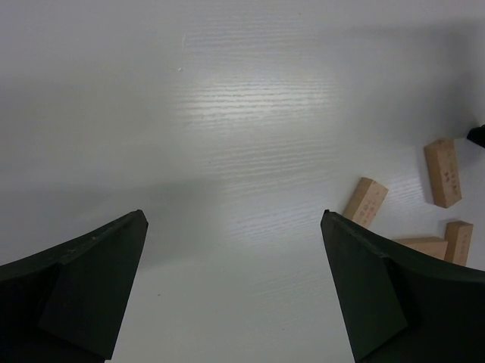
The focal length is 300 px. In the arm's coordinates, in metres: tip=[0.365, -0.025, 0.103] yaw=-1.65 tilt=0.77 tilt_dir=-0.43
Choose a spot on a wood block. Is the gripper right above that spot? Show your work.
Wood block: pixel (440, 153)
Going straight down, the gripper lands at: (198, 187)
Gap right in the image ≈ 0.253 m
Gap up in the image ≈ 0.021 m
Image right, in the arm's axes = (cos(yaw), sin(yaw)) = (cos(-1.65), sin(-1.65)) = (-0.079, -0.997)
Image up, in the arm's axes = (-sin(yaw), cos(yaw)) = (0.997, -0.079)
Move = gap right * image right + gap up * image up = 0.253 * (-0.079, -0.997) + 0.021 * (0.997, -0.079) = (0.001, -0.254) m
Goal = tip + move = (0.365, -0.025) + (0.001, -0.254) = (0.366, -0.279) m
Length of the move = sqrt(0.001^2 + (-0.254)^2) = 0.254 m
Lined up (within 0.02 m)? 0.254 >= 0.02, so no
